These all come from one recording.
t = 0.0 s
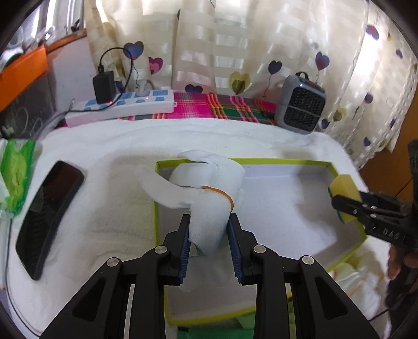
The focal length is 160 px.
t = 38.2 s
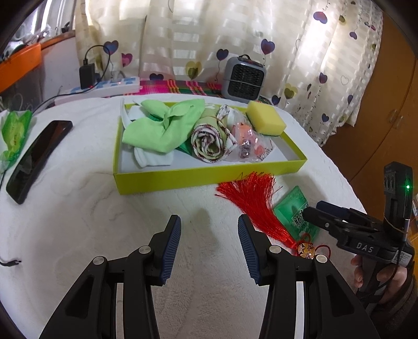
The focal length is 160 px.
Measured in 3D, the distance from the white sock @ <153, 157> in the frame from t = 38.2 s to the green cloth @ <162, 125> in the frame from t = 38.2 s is 41 millimetres.
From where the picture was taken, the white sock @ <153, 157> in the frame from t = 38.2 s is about 174 millimetres away.
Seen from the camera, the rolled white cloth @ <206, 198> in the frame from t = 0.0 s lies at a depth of 116 millimetres.
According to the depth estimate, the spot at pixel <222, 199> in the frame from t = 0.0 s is 115 millimetres from the camera.
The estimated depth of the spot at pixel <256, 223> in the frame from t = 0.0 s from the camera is 171 millimetres.
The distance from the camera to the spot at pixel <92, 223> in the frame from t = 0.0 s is 137 millimetres.
